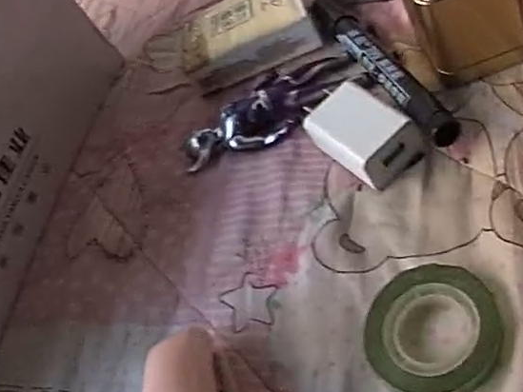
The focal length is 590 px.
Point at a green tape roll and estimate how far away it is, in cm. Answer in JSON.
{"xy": [438, 328], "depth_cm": 20.0}
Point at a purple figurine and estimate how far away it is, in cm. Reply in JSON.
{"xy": [255, 119], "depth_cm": 28.1}
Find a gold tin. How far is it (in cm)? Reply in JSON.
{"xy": [465, 5], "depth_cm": 21.4}
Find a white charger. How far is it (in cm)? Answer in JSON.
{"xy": [370, 135], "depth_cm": 23.1}
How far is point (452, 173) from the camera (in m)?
0.227
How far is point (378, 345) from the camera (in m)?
0.208
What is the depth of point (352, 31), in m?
0.270
